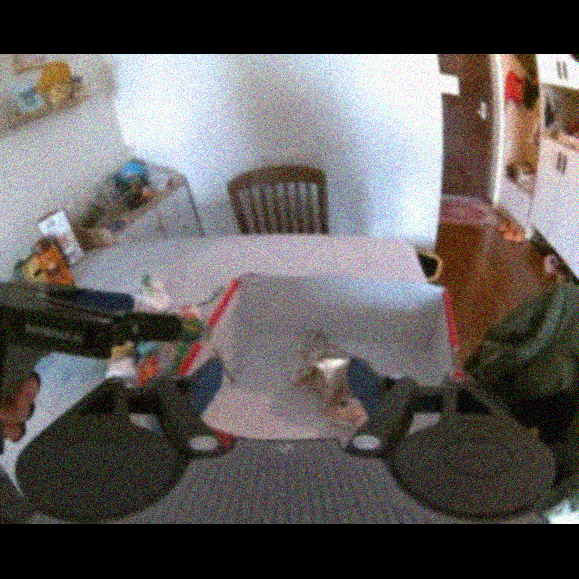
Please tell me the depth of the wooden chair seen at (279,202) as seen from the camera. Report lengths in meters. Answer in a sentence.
The camera is 1.259 m from the wooden chair seen at (279,202).
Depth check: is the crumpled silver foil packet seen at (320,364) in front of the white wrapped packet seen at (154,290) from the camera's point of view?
Yep
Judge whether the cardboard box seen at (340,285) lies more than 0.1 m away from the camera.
Yep
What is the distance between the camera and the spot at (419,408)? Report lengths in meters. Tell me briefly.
Roughly 0.080 m.
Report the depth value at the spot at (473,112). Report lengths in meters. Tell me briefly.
Roughly 1.863 m.
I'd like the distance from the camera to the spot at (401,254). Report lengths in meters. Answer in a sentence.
That's 0.551 m.
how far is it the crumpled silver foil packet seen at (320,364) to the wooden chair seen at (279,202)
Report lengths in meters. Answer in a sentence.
The distance is about 1.068 m.
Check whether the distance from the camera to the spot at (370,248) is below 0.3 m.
Nope
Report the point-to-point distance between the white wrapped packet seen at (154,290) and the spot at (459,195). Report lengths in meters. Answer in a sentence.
My estimate is 3.058 m.
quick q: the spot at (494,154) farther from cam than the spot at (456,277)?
Yep
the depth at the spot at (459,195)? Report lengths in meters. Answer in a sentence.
The depth is 2.467 m.
